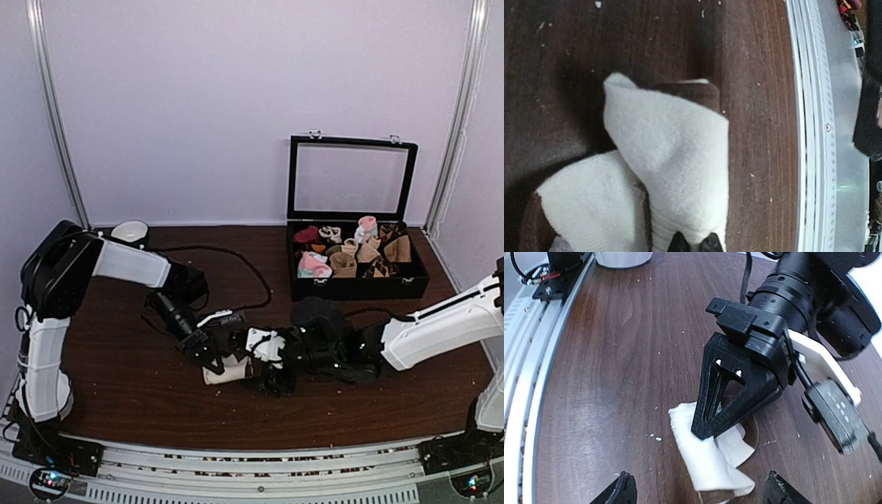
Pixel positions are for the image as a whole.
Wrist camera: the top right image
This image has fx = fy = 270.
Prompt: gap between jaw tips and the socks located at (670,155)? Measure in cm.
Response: around 4 centimetres

